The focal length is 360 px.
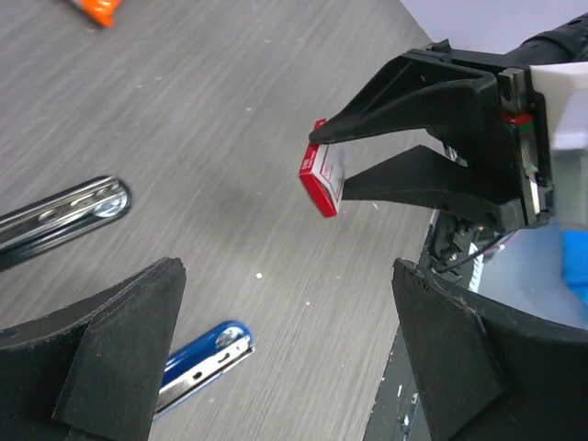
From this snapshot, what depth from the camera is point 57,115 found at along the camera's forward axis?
0.915 feet

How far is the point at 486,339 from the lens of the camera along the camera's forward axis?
78mm

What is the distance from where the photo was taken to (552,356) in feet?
0.192

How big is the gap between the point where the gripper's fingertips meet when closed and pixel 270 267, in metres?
0.208

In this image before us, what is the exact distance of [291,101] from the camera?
16.20 inches

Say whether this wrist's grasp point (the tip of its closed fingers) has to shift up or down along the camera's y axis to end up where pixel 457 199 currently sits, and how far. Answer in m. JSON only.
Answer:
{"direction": "up", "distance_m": 0.031}

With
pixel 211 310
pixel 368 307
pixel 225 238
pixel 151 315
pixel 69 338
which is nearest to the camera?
pixel 69 338

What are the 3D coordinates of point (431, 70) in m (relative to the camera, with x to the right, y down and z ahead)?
(0.074, -0.082, 0.194)

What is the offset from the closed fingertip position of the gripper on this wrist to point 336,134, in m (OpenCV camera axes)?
(0.030, -0.073, 0.078)

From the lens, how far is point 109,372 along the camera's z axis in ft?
0.287

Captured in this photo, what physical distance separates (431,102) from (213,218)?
218mm

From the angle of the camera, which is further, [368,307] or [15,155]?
[368,307]

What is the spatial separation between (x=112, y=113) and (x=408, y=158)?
0.798 ft

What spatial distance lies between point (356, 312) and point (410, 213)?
0.543ft

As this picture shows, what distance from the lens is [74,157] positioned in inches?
11.02

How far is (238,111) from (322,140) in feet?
0.544

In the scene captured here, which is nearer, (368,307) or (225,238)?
(225,238)

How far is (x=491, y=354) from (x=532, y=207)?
136 mm

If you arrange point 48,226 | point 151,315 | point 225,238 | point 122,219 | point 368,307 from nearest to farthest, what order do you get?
point 151,315, point 48,226, point 122,219, point 225,238, point 368,307

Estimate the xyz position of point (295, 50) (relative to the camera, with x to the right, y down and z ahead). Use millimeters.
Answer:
(1, -206, 430)

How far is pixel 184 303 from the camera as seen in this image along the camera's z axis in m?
0.303

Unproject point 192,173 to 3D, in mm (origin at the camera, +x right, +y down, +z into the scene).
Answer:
(-94, -45, 330)

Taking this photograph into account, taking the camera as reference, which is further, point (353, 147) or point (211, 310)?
point (353, 147)

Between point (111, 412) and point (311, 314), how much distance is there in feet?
0.962

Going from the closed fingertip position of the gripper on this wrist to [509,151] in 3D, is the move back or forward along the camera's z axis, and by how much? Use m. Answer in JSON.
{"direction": "forward", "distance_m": 0.020}

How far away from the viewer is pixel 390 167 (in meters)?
0.255

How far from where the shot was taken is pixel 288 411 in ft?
1.099
